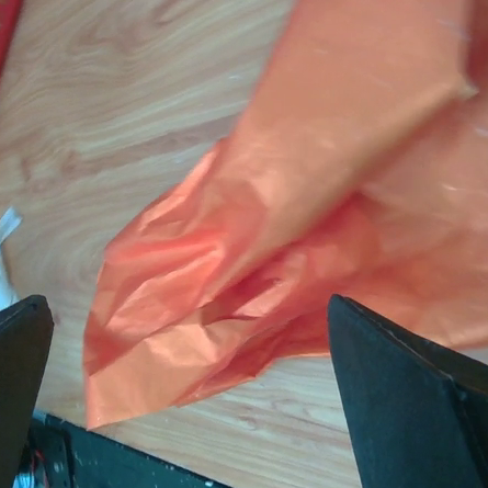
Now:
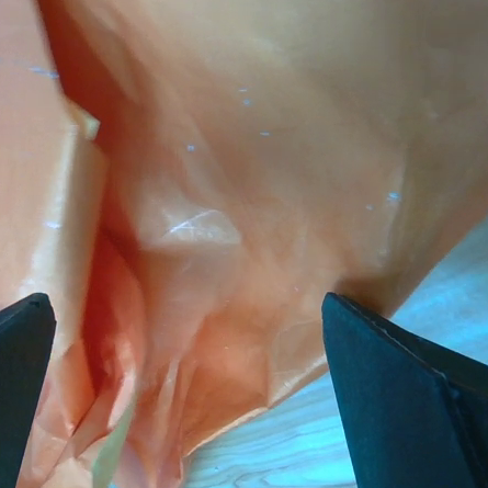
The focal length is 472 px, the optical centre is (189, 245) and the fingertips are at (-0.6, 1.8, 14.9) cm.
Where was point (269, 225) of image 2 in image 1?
out of view
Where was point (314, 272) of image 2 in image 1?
out of view
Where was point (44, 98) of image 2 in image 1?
[439, 48]
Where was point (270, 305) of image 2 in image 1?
[442, 281]
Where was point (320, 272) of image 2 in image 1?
out of view
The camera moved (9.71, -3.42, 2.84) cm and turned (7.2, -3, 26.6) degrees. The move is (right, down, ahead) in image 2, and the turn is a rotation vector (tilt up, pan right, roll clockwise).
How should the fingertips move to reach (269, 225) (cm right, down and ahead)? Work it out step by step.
In image 1: out of view, so can't triangulate
Estimated depth ≈ 15.8 cm
Right of the camera = (x - centre x) * depth / focal length = (269 - 189) * 15.8 / 472 = 2.7 cm
Down from the camera = (y - centre y) * depth / focal length = (225 - 245) * 15.8 / 472 = -0.7 cm
Offset = (right, down, depth) - fingertips = (2.7, -0.7, 15.8) - (-0.6, 1.8, 14.9) = (3.3, -2.5, 0.9) cm
Would closing now pinch that exact spot? no
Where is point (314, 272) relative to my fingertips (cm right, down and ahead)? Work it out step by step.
In image 1: out of view, so can't triangulate
Estimated depth ≈ 15.6 cm
Right of the camera = (x - centre x) * depth / focal length = (314 - 189) * 15.6 / 472 = 4.1 cm
Down from the camera = (y - centre y) * depth / focal length = (272 - 245) * 15.6 / 472 = 0.9 cm
Offset = (right, down, depth) - fingertips = (4.1, 0.9, 15.6) - (-0.6, 1.8, 14.9) = (4.7, -0.9, 0.7) cm
Would closing now pinch that exact spot? maybe
